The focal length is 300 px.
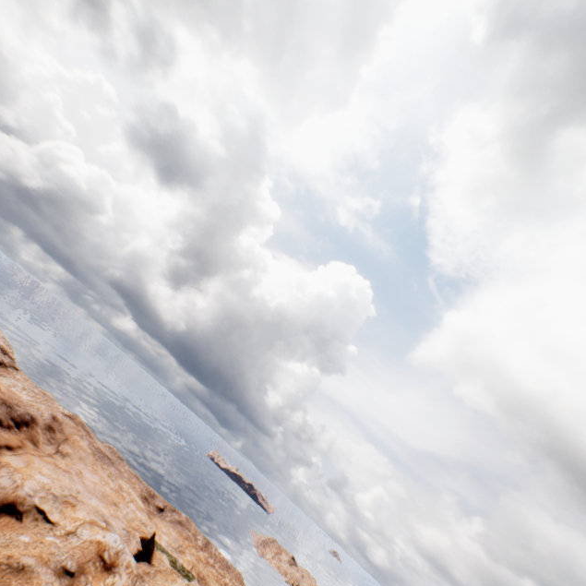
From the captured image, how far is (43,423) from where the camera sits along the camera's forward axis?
1042 inches

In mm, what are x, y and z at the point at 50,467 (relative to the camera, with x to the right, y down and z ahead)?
(-19667, 14127, 23802)

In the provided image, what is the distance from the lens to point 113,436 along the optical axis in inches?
3067

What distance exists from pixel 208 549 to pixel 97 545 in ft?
95.8

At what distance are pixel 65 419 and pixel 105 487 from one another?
7.97 meters

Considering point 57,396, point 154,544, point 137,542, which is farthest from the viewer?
point 57,396

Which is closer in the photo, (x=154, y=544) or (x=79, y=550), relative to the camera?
(x=79, y=550)

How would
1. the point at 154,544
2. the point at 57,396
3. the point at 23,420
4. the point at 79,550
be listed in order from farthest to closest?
the point at 57,396, the point at 154,544, the point at 23,420, the point at 79,550

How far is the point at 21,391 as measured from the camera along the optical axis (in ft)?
94.3

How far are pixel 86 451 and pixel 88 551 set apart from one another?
45.1ft

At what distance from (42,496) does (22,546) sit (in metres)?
4.95

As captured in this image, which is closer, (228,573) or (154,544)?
(154,544)

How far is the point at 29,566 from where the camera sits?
1565cm

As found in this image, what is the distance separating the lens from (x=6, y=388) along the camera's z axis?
81.6 ft

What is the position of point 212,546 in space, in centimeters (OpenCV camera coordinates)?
(-1177, 3706, 4298)

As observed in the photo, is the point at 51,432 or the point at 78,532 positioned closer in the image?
the point at 78,532

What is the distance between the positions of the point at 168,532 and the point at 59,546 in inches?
948

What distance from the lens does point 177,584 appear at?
2260cm

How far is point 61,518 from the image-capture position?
20745mm

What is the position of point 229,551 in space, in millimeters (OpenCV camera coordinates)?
(-15498, 62558, 71251)

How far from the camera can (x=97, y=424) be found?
75.5 meters

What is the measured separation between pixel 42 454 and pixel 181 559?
21.8 metres

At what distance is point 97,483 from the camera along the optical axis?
27547mm
